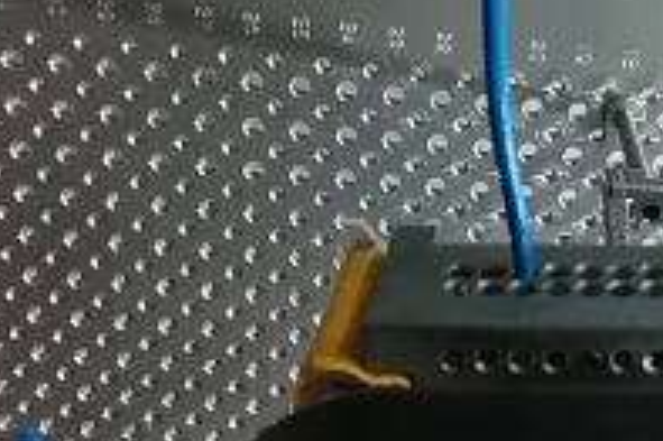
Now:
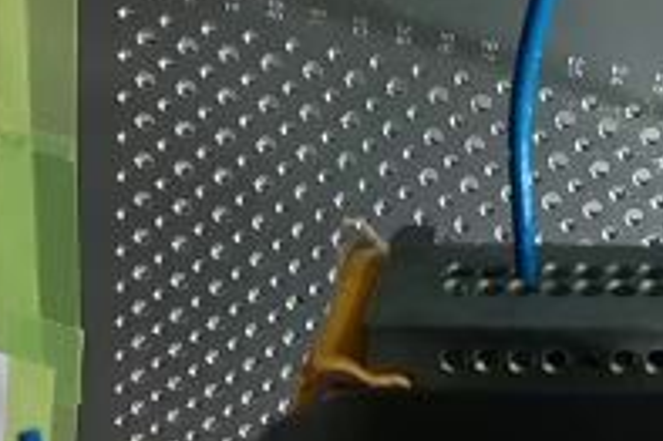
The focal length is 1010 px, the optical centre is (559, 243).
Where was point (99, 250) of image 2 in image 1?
out of view
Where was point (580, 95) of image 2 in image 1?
[312, 58]
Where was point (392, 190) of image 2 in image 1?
[122, 180]
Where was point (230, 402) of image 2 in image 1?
out of view
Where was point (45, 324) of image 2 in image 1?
out of view
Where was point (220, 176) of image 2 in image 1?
out of view
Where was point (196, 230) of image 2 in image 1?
out of view
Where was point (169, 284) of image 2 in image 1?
out of view
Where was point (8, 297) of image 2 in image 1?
out of view
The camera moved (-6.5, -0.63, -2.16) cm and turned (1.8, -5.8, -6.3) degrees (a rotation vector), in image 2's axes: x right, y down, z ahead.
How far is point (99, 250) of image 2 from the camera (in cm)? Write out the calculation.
Match in image 1: out of view, so can't triangulate
Estimated depth ≈ 55.0 cm
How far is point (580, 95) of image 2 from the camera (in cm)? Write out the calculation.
Match in image 1: (312, 58)
Lens distortion: small
Corrected for the turn = (312, 58) rotated by (-1.8, 5.8, 6.3) degrees = (438, 74)
Shift in x = 438 − 580 = -142 px
Pixels from centre = 438 − 559 = -121 px
Depth = (focal length × move right − pixels from centre × move ahead) / shift = (1010 × (-6.5) − (-121) × (-2.16)) / (-142) = (-6565 − 261.36) / (-142) = -6826.36 / (-142) = 48.1 cm
